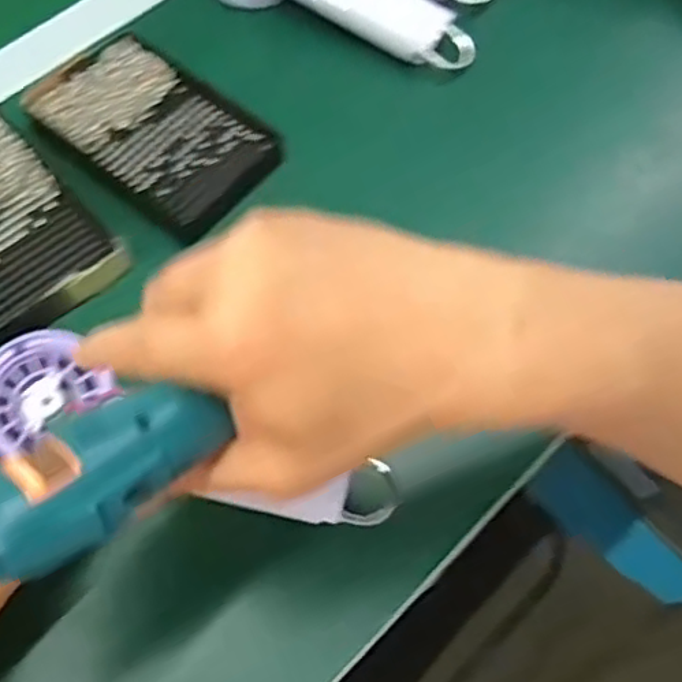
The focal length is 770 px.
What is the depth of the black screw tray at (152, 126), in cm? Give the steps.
Endpoints: (67, 63), (241, 201)
Real span ≈ 13.7 cm
Apparent span = √((241 - 67)² + (201 - 63)²) = 222 px
Distance from the camera = focal length × real span / apparent span = 770 × 13.7 / 222 = 47.5 cm
